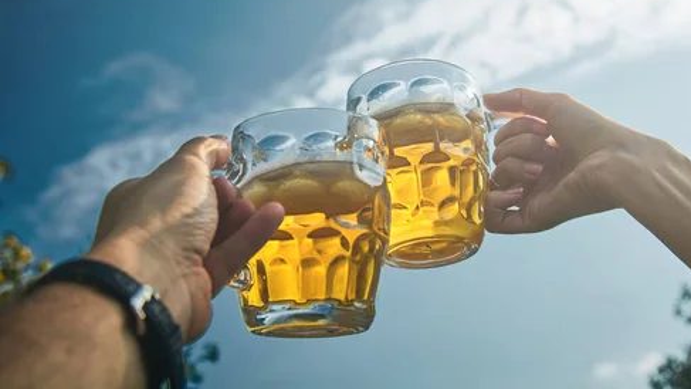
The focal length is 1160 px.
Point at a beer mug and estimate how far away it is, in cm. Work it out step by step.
Pixel: (314, 220)
Edge pixels: (311, 110), (314, 337)
Size in the image = √((314 − 311)² + (337 − 110)²) = 227 px
Physical size ≈ 13.0 cm
Distance = focal length × physical size / size in the image = 1160 × 13.0 / 227 = 66.4 cm
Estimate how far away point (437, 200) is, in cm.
72.6
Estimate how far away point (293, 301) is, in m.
0.66
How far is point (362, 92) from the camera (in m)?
0.76
